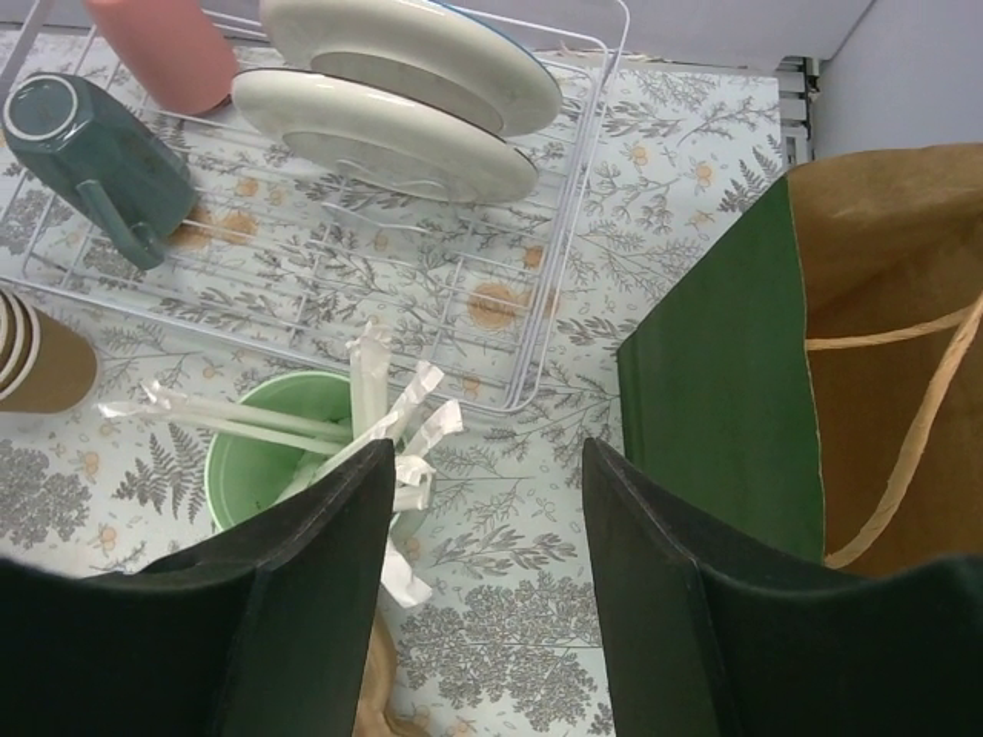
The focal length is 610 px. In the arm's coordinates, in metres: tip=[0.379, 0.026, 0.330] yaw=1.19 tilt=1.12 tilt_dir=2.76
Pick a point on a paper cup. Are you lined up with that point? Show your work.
Paper cup: pixel (56, 376)
Where the gripper would land if lowered vertically: (488, 504)
Offset right in the picture ≈ -0.300 m
Offset up in the picture ≈ 0.080 m
Picture right, in the arm's axes = (cos(yaw), sin(yaw)) = (cos(1.19), sin(1.19)) = (0.372, 0.928)
Picture up, in the arm's axes = (-sin(yaw), cos(yaw)) = (-0.928, 0.372)
Move = offset right · picture right + offset up · picture up = -0.300 · (0.372, 0.928) + 0.080 · (-0.928, 0.372) = (-0.186, -0.249) m
Target = tip + move = (0.379, 0.026) + (-0.186, -0.249) = (0.193, -0.223) m
Length of the move = √((-0.186)² + (-0.249)²) = 0.311 m
Lined up (within 0.02 m)? 0.311 ≥ 0.02, so no
